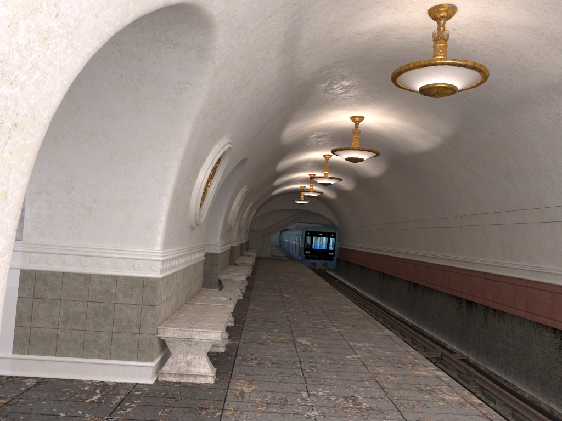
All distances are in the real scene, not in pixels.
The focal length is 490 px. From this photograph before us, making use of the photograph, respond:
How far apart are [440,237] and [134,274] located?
32.3ft

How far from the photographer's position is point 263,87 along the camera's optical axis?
19.1 ft

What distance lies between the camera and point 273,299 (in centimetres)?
1092

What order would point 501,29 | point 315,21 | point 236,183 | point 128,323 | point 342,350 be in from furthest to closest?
point 236,183
point 342,350
point 501,29
point 315,21
point 128,323

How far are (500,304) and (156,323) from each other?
23.9ft

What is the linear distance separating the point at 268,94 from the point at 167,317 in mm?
3042

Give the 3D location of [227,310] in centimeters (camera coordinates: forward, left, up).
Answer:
(584, 64, -120)

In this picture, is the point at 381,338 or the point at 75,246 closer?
the point at 75,246

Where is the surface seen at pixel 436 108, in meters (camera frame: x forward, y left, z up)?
(8.46, -2.70, 1.77)

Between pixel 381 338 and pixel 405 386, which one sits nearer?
pixel 405 386

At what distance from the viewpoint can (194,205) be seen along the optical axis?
577 centimetres

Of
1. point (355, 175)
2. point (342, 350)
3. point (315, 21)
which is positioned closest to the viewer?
point (315, 21)

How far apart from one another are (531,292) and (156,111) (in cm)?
713

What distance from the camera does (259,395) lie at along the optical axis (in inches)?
172

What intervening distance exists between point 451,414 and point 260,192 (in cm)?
1477

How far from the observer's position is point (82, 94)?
13.6 feet

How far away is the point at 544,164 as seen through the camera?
7349 millimetres

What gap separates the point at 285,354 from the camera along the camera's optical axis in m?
5.92

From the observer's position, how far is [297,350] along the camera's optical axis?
6225 mm

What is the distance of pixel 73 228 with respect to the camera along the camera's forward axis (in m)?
4.56

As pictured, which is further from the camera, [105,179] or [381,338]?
[381,338]

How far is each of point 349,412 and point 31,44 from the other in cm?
363

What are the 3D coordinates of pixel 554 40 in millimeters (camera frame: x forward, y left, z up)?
(5278, -2961, 1848)
